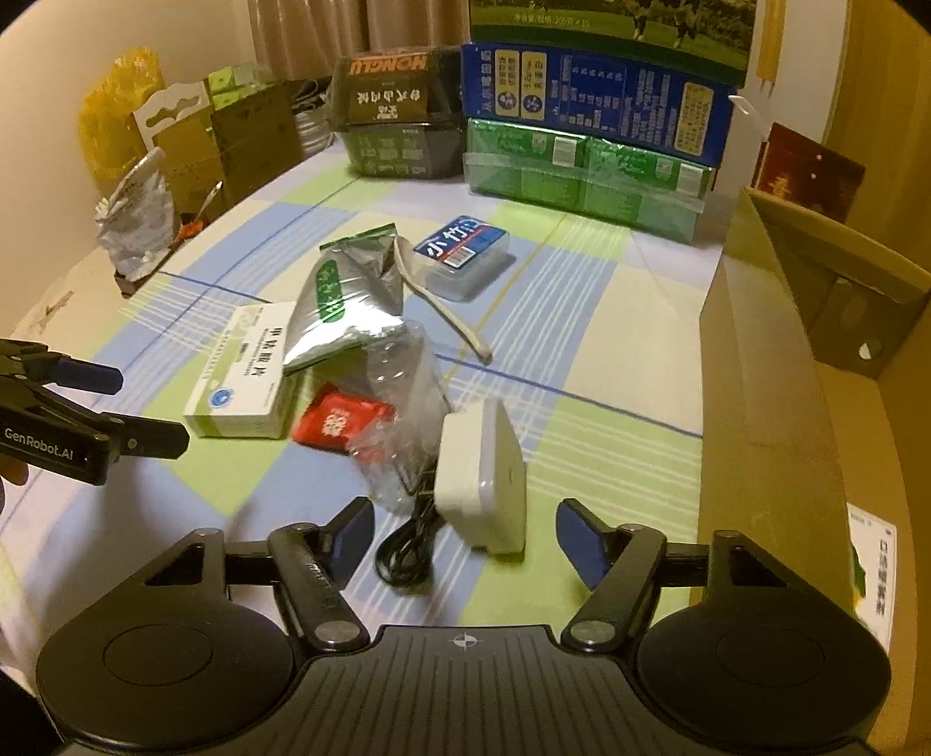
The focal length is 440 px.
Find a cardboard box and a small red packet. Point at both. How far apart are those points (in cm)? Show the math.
Cardboard box: pixel (677, 114), depth ≈ 30.0 cm
Small red packet: pixel (334, 418), depth ≈ 25.1 cm
Difference in the image plane ≈ 38.7 cm
Depth difference = 30.0 − 25.1 = 4.9 cm
Total distance = √(difference in the image plane² + depth difference²) = √(38.7² + 4.9²) = 39.0 cm
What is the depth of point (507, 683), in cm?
4.8
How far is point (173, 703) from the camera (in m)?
0.04
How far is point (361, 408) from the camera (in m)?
0.26
